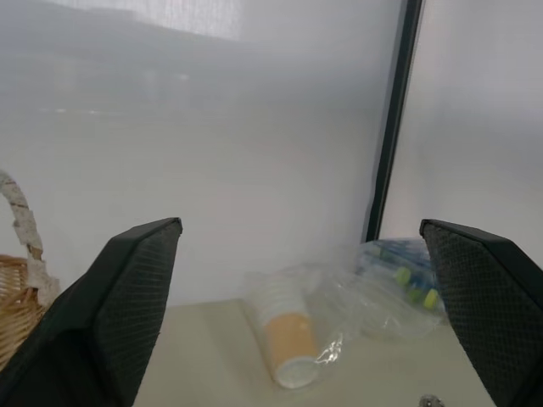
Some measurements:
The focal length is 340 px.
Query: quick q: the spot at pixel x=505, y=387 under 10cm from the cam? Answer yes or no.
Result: Yes
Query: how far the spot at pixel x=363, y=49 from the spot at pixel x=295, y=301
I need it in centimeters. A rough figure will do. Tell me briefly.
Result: Looks like 64cm.
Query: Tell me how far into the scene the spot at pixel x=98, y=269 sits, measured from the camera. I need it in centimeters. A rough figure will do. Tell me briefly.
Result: About 7cm from the camera.
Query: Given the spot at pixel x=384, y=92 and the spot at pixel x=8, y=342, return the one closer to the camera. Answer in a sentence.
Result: The spot at pixel x=8, y=342 is nearer.
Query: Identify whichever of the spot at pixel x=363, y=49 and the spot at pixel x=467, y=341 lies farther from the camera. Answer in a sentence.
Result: That would be the spot at pixel x=363, y=49.
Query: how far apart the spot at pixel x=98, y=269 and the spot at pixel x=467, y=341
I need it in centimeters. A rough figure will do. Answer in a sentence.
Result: I get 8cm.
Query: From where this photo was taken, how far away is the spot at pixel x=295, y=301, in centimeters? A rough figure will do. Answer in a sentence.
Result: It's 47cm away.
